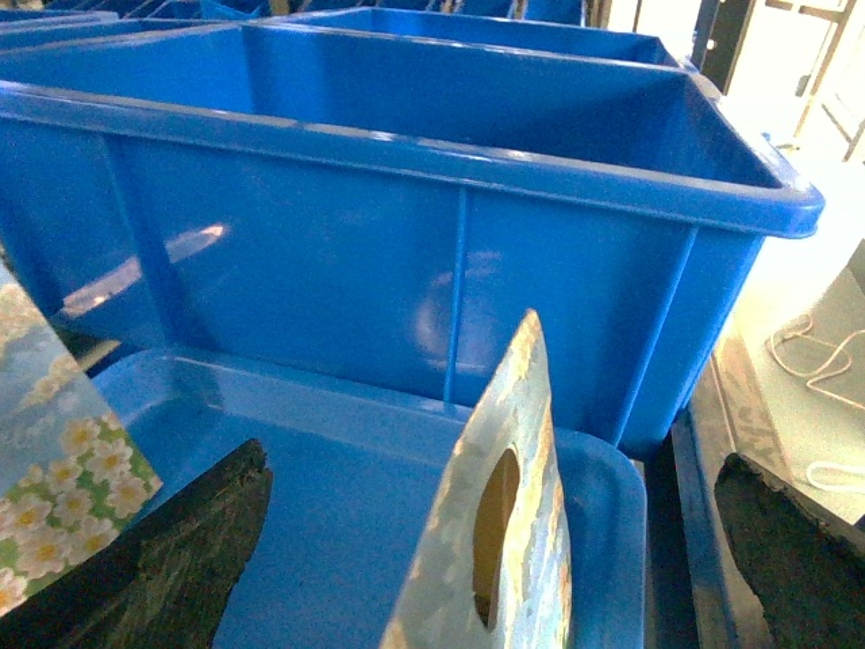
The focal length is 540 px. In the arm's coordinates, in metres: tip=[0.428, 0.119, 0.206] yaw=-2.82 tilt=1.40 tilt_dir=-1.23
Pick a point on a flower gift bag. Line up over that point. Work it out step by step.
Flower gift bag: at (76, 479)
Going straight down, the gripper lands at: (493, 490)
Offset right in the picture ≈ -0.182 m
Offset up in the picture ≈ 0.076 m
Picture right, in the arm's axes = (cos(yaw), sin(yaw)) = (cos(-2.82), sin(-2.82)) = (-0.949, -0.316)
Picture up, in the arm's axes = (-sin(yaw), cos(yaw)) = (0.316, -0.949)
Move = offset right * picture right + offset up * picture up = -0.182 * (-0.949, -0.316) + 0.076 * (0.316, -0.949) = (0.197, -0.015) m
Goal = tip + move = (0.428, 0.119) + (0.197, -0.015) = (0.625, 0.104) m
Distance to move = sqrt(0.197^2 + (-0.015)^2) = 0.198 m
Lined up already (within 0.02 m)? 0.198 >= 0.02, so no
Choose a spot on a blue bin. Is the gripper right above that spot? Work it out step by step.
Blue bin: at (326, 202)
Going straight down, the gripper lands at: (493, 490)
Offset right in the picture ≈ -0.069 m
Offset up in the picture ≈ 0.169 m
Picture right, in the arm's axes = (cos(yaw), sin(yaw)) = (cos(-2.82), sin(-2.82)) = (-0.949, -0.316)
Picture up, in the arm's axes = (-sin(yaw), cos(yaw)) = (0.316, -0.949)
Move = offset right * picture right + offset up * picture up = -0.069 * (-0.949, -0.316) + 0.169 * (0.316, -0.949) = (0.119, -0.139) m
Goal = tip + move = (0.428, 0.119) + (0.119, -0.139) = (0.547, -0.020) m
Distance to move = sqrt(0.119^2 + (-0.139)^2) = 0.183 m
Lined up (within 0.02 m)? 0.183 >= 0.02, so no
